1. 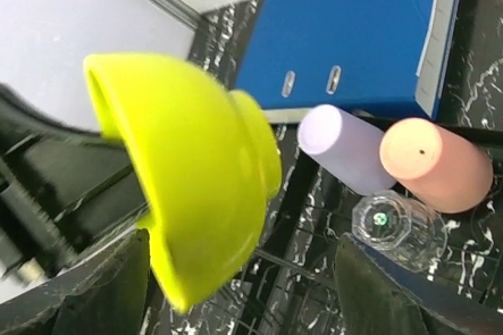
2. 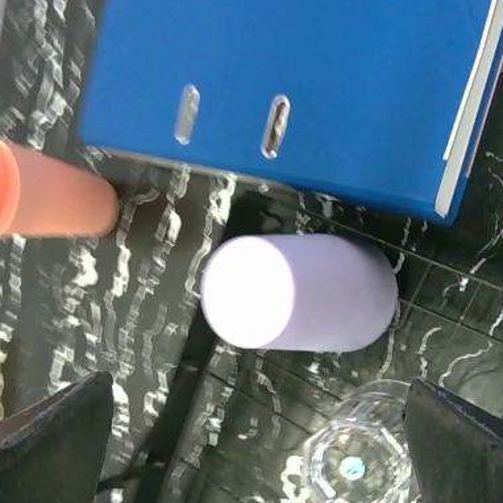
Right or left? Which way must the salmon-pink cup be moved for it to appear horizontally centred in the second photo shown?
right
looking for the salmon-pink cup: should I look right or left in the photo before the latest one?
right
